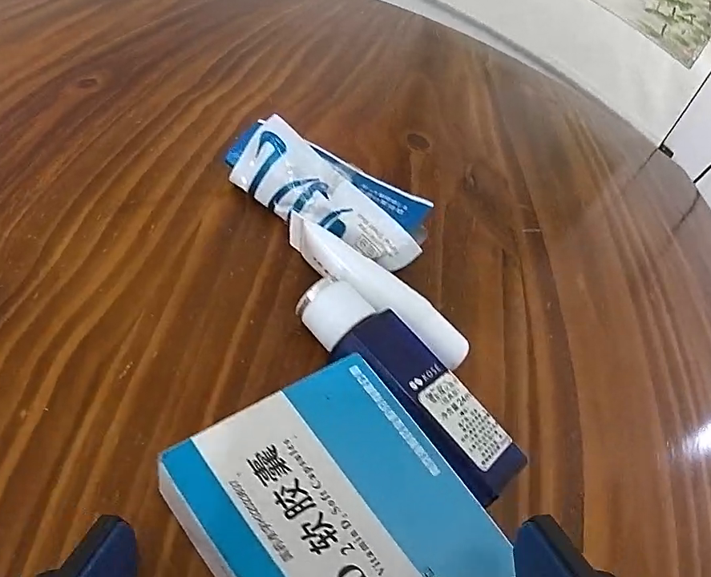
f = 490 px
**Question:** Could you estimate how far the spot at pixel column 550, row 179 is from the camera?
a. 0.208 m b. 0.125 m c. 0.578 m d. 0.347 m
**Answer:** d.

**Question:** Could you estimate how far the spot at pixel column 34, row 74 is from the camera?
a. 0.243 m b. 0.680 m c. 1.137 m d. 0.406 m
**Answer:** a.

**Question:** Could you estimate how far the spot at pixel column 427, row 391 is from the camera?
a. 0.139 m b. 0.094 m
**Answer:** a.

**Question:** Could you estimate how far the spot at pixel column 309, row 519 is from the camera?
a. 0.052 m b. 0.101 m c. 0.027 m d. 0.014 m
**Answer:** b.

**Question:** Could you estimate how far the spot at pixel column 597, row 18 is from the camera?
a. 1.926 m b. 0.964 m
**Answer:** b.

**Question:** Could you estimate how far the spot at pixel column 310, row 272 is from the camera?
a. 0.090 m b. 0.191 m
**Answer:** b.

